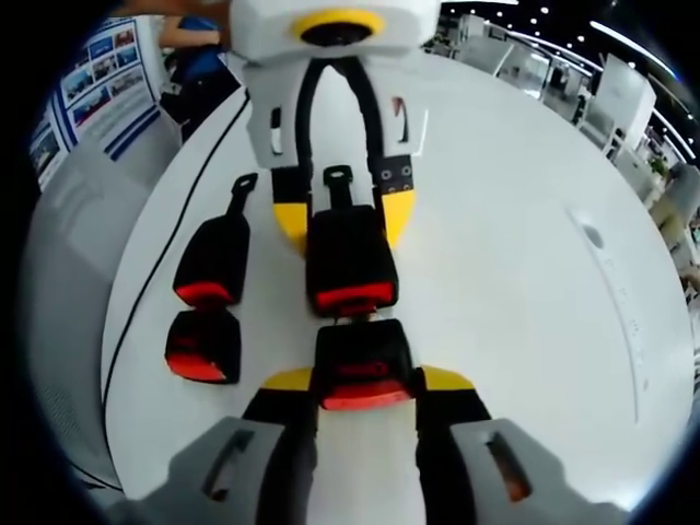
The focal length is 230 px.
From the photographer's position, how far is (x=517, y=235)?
0.578 feet

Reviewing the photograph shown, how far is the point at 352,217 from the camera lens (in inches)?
5.99

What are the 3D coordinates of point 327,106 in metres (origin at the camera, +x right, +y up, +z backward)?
(-0.055, 0.282, -0.330)

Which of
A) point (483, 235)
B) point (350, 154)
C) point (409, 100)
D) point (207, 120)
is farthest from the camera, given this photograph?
point (207, 120)

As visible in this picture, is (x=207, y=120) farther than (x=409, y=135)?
Yes

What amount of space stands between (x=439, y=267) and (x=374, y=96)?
121 mm

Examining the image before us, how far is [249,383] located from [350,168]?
20.3 centimetres

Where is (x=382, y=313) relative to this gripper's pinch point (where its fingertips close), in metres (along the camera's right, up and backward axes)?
(0.011, 0.033, -0.021)

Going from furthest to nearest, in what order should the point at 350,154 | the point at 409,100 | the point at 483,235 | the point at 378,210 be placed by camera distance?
the point at 350,154, the point at 483,235, the point at 378,210, the point at 409,100

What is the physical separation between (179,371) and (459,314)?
0.623 ft

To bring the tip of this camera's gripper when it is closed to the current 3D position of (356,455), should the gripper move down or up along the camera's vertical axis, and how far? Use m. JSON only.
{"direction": "down", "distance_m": 0.046}

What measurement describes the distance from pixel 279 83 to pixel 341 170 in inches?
5.15

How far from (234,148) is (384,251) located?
0.969 feet

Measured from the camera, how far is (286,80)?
0.084m

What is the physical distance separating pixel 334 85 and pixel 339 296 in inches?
20.86

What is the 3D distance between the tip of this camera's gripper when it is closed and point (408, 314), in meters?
0.047

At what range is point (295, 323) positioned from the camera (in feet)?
0.472

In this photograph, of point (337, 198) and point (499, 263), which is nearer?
point (499, 263)

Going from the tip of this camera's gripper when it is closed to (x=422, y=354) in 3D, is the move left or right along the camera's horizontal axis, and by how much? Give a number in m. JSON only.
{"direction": "right", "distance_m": 0.035}

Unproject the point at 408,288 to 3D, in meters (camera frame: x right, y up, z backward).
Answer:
(0.034, -0.014, -0.155)

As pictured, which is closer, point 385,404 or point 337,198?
point 385,404

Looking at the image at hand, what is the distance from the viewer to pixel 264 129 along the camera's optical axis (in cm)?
10.1

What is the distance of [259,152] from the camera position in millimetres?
109

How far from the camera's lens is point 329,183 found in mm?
203

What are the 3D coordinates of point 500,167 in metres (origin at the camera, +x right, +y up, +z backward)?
(0.177, 0.126, -0.231)

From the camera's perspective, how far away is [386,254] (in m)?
0.134

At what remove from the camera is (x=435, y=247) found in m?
0.171
